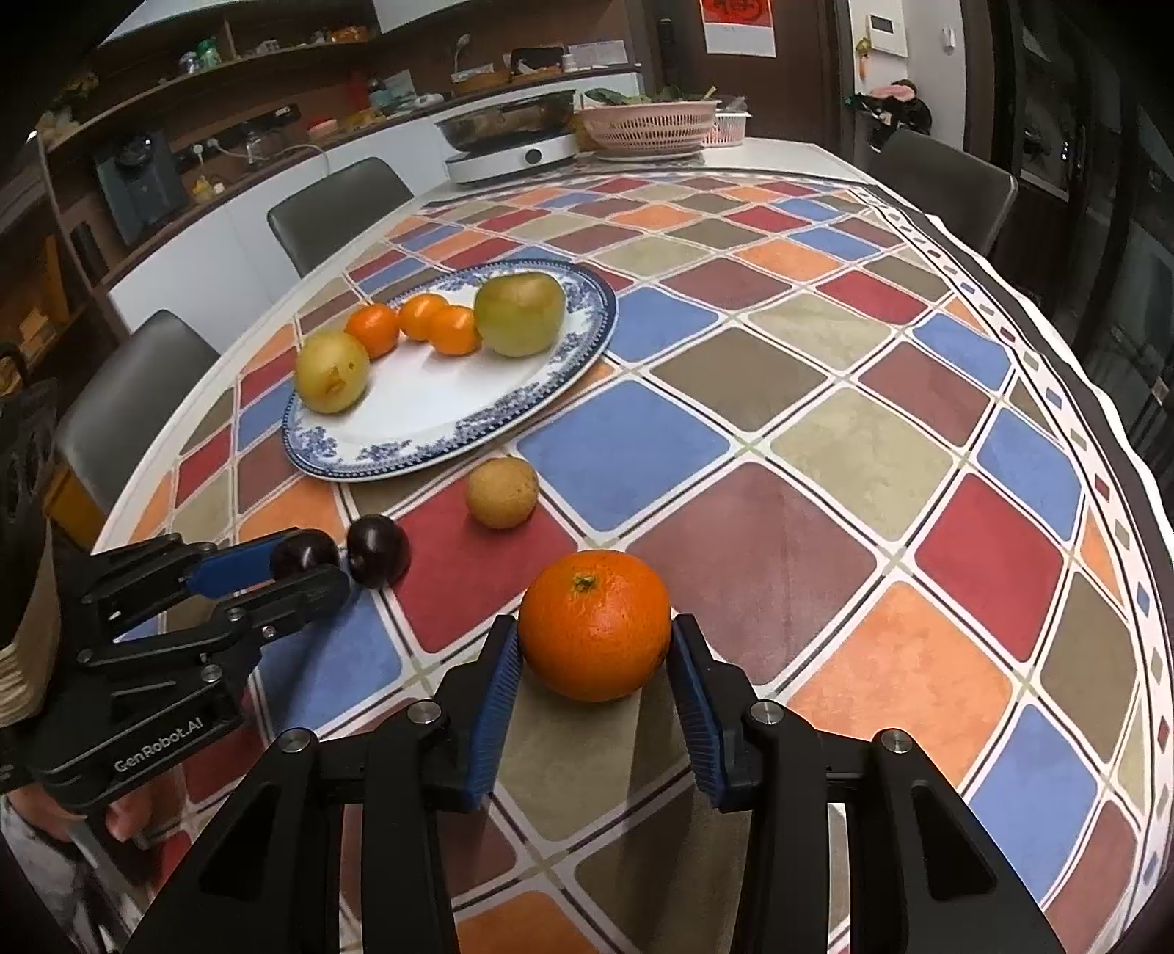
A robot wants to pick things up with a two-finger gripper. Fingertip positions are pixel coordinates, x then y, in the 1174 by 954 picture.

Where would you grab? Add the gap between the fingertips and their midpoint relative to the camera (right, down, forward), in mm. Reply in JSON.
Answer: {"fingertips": [[459, 520], [559, 489]], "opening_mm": 40, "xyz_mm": [-32, 0, 170]}

